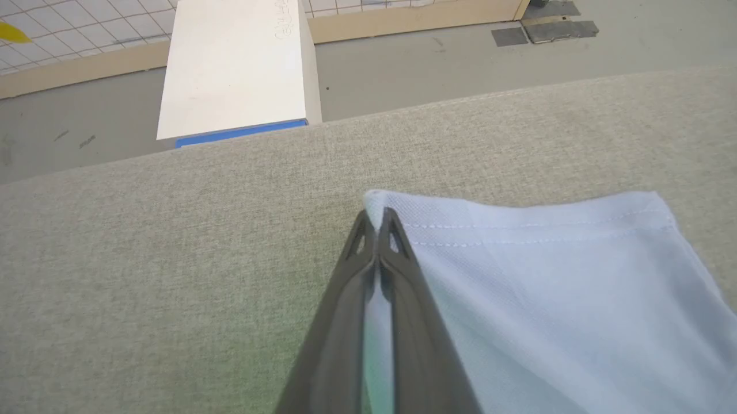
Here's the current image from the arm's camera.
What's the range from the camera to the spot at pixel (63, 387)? 9.6 centimeters
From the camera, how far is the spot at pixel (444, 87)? 54.7 centimeters
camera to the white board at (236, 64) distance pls 38.6 centimeters
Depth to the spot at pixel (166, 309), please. 10.5 centimeters
